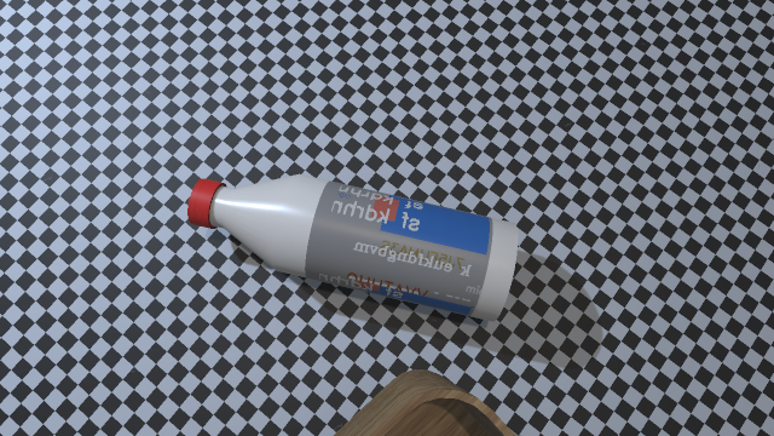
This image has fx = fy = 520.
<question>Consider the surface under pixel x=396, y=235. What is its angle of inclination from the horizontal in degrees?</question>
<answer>2°</answer>
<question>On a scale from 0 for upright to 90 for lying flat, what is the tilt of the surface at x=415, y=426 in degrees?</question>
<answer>90°</answer>
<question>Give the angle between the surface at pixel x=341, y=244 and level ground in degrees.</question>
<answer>20°</answer>
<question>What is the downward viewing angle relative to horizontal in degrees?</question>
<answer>77°</answer>
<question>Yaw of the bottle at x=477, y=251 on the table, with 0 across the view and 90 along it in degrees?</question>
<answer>13°</answer>
